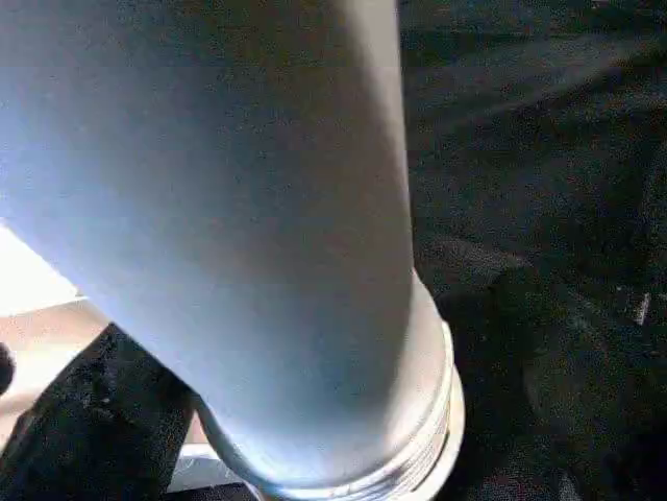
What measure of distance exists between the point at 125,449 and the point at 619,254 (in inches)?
7.14

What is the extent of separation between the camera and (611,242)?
169 mm

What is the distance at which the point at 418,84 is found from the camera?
27.9cm

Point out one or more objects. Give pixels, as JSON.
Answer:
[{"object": "threaded collar", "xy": [386, 475]}]

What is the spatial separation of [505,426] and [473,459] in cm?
1.4

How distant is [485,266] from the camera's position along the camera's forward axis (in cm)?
16.5

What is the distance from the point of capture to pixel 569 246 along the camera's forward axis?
6.71 inches

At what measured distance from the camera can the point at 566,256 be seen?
0.168 meters

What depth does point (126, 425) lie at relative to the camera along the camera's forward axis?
66 mm

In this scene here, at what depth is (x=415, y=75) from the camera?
288 mm

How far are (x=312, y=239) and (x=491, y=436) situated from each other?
0.107 m

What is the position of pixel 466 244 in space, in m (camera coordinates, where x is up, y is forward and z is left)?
(0.005, 0.176, -0.058)

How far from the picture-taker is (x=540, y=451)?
0.387ft

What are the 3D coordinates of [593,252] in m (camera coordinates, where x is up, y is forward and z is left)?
(0.001, 0.167, -0.108)
